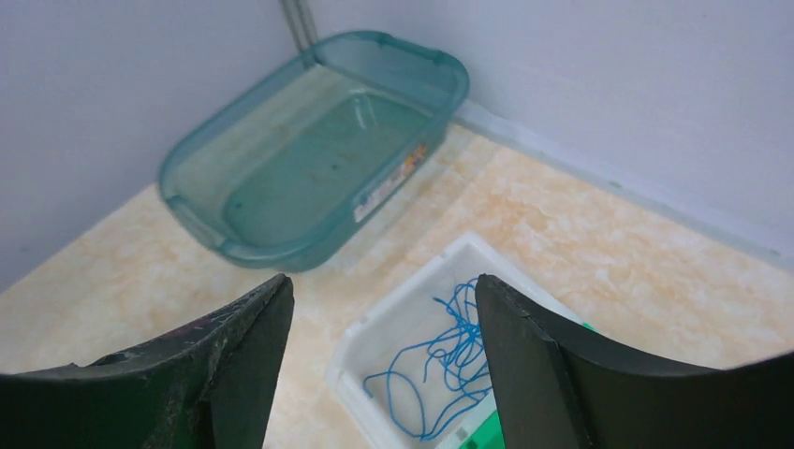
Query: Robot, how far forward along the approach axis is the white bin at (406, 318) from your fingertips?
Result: ~0.095 m.
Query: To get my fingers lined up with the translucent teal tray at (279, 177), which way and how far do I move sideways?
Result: Left by 0.154 m.
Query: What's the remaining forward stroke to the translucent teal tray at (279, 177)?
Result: ~0.323 m.
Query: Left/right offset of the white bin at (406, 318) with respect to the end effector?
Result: Right by 0.013 m.
